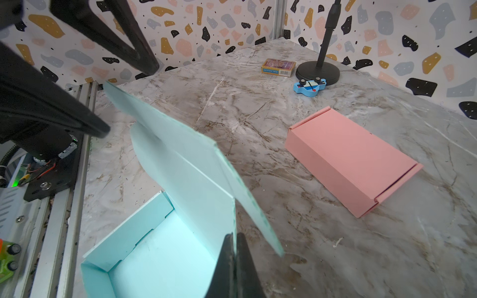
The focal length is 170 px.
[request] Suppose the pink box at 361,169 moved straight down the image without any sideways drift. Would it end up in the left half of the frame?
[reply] no
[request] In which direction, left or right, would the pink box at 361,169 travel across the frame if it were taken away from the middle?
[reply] right
